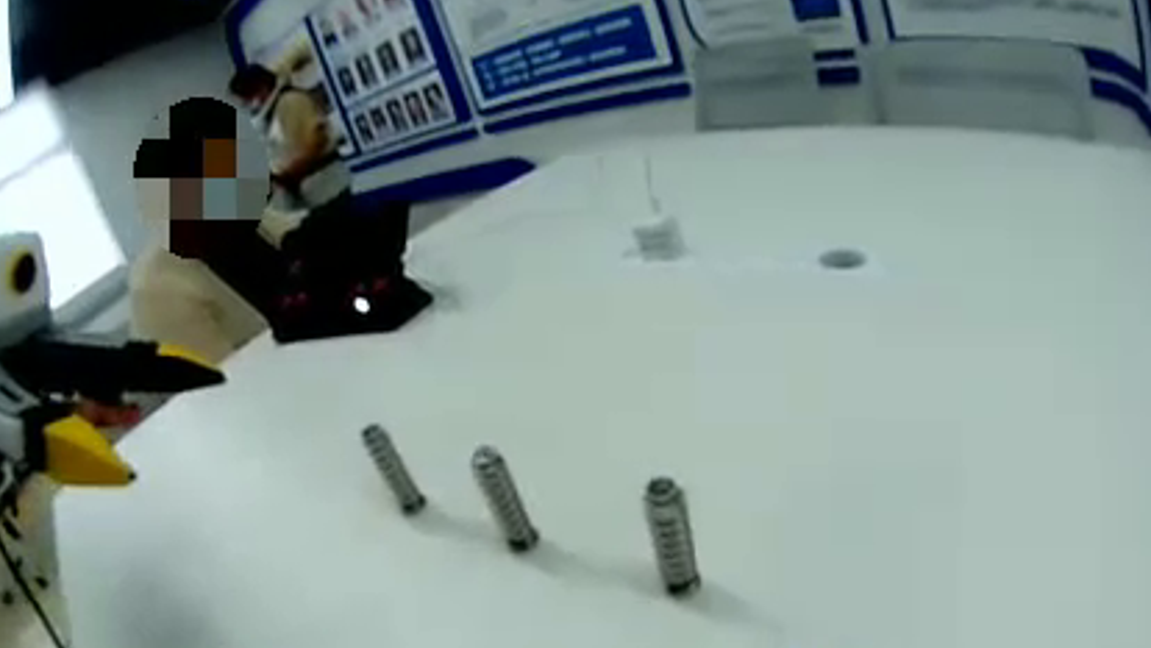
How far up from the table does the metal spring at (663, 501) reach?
5.6cm
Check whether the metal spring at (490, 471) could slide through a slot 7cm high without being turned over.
yep
